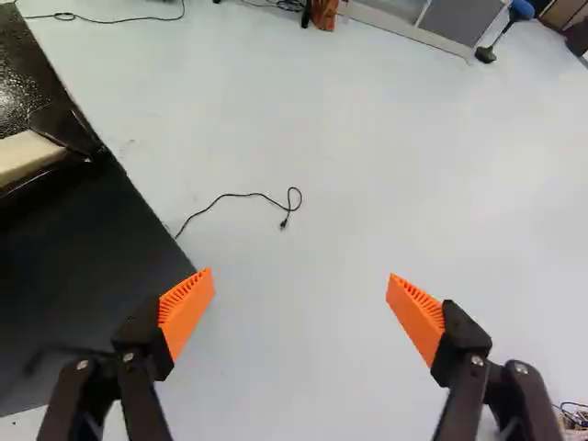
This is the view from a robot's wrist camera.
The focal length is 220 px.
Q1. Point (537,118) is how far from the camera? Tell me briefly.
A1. 8.4 ft from the camera.

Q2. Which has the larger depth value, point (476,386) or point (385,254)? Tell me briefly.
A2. Point (385,254) is the more distant one.

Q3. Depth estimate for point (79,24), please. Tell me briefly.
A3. The depth is 5.0 ft.

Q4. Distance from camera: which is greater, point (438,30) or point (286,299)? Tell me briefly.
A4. My answer is point (438,30).

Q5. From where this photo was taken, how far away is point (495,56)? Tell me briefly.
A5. About 9.6 ft from the camera.

